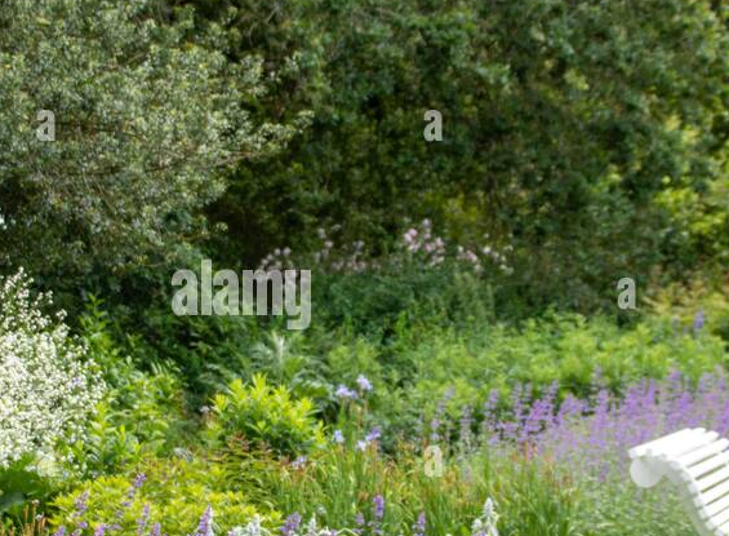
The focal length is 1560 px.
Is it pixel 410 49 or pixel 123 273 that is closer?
pixel 123 273

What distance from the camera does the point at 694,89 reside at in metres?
14.8

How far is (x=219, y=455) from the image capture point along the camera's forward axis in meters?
8.04

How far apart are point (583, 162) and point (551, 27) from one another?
132 cm

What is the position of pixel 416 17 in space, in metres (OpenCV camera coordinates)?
(0.44, -2.17, 13.76)

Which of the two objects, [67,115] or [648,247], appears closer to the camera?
[67,115]

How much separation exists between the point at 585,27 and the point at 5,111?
20.5ft

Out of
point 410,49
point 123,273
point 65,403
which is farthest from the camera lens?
point 410,49

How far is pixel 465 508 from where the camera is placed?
748cm

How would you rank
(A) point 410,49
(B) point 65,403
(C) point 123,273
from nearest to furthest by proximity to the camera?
(B) point 65,403 → (C) point 123,273 → (A) point 410,49

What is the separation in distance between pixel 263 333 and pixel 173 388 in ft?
4.69

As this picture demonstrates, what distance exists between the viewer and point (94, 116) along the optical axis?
10.2 metres

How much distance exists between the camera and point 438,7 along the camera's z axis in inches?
562

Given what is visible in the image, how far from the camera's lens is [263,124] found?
1210cm

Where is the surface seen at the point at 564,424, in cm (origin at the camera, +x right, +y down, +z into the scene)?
(115, 90, 907)

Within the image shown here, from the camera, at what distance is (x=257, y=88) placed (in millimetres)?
12273

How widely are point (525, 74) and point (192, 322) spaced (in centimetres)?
455

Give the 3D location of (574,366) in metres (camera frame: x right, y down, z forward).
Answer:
(1.41, 0.66, 10.61)

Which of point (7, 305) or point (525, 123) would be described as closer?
point (7, 305)

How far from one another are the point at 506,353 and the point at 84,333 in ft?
9.77

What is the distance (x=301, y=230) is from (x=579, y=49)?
9.67 ft

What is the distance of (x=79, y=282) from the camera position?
1130 cm

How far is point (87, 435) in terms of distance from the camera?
7.97 metres
